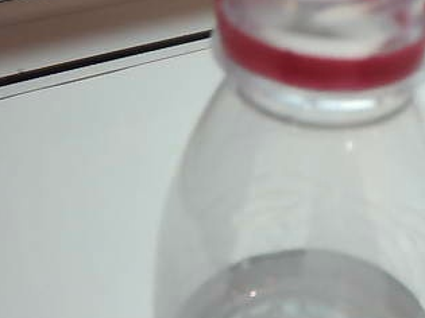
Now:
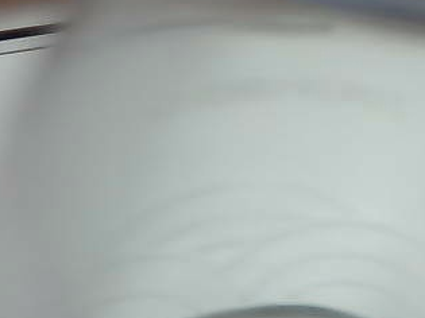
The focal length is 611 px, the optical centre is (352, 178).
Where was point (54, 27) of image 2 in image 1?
[100, 57]
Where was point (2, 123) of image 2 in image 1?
[68, 141]
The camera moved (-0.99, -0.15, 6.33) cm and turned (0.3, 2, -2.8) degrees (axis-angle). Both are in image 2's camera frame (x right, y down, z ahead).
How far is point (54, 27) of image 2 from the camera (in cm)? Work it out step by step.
Same point in image 1: (100, 57)
Lens distortion: small
With the camera's turn undone = (100, 57) rotated by (-0.3, -2, 2.8) degrees = (81, 46)
Disparity in x = 81 - 54 = 27 px
Pixels from centre = 81 - 352 = -271 px
Depth = (focal length · move right - pixels from centre · move ahead) / disparity = (611 · (-0.99) - (-271) · 6.33) / 27 = (-604.89 - (-1715.43)) / 27 = 1110.54 / 27 = 41.1 cm
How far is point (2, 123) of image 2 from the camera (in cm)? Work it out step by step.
Same point in image 1: (68, 141)
Lens distortion: small
With the camera's turn undone = (68, 141) rotated by (-0.3, -2, 2.8) degrees = (44, 129)
Disparity in x = 44 - 2 = 42 px
Pixels from centre = 44 - 352 = -308 px
Depth = (focal length · move right - pixels from centre · move ahead) / disparity = (611 · (-0.99) - (-308) · 6.33) / 42 = (-604.89 - (-1949.64)) / 42 = 1344.75 / 42 = 32.0 cm
